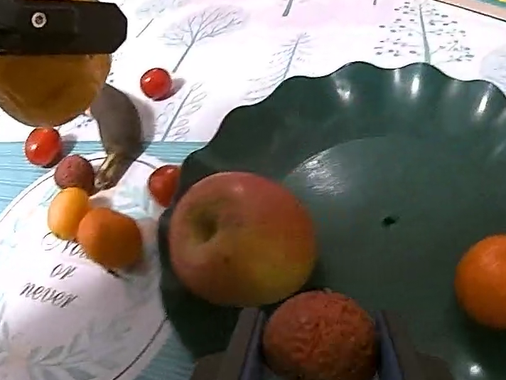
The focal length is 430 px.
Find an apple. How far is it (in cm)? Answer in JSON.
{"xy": [239, 237], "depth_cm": 17.7}
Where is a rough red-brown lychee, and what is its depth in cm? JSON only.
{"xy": [320, 344], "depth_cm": 10.1}
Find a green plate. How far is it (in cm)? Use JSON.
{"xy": [460, 144], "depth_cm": 26.5}
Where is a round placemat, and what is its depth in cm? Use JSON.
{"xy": [34, 344], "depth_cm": 21.9}
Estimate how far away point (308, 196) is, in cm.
25.7
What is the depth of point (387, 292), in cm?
21.2
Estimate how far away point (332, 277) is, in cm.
22.1
